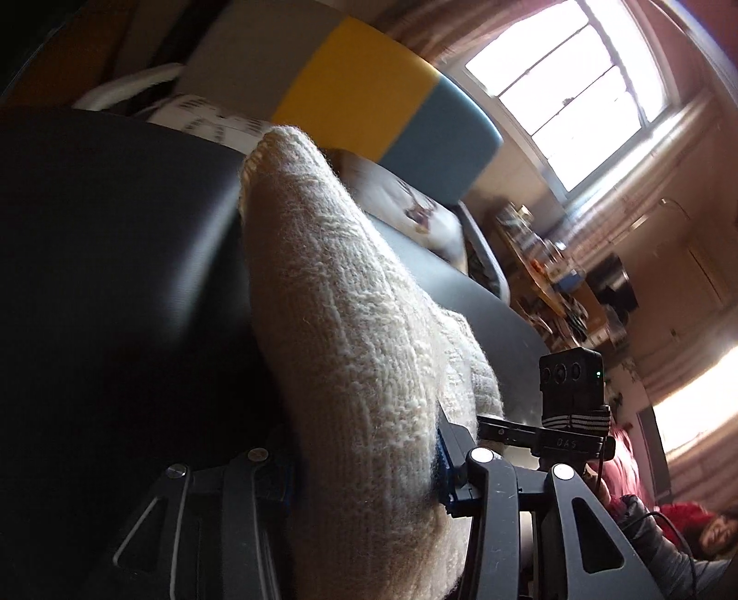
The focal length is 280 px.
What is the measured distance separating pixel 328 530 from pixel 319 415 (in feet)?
0.136

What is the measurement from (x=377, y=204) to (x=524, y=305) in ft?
3.205

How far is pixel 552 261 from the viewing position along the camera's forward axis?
1.318 meters

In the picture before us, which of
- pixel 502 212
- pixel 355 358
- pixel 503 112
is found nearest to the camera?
pixel 355 358

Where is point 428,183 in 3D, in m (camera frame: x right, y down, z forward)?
(0.230, -0.524, 0.971)

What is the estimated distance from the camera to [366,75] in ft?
2.095

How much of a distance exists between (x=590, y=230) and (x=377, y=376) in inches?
72.74

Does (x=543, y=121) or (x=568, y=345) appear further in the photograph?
(x=568, y=345)

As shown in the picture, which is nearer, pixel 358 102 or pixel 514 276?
pixel 358 102

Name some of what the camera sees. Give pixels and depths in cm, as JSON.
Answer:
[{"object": "cream knitted sweater", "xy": [351, 351], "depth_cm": 9.0}]

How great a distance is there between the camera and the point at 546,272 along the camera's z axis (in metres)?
1.386

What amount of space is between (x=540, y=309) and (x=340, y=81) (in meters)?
1.415

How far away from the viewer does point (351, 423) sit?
0.084 metres

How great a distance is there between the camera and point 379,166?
2.711ft

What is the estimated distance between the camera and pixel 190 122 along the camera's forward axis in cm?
46.5

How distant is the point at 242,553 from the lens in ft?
0.146

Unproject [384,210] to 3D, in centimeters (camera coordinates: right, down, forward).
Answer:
(4.8, -31.8, 77.5)

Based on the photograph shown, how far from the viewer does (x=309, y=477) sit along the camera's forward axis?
8.3cm
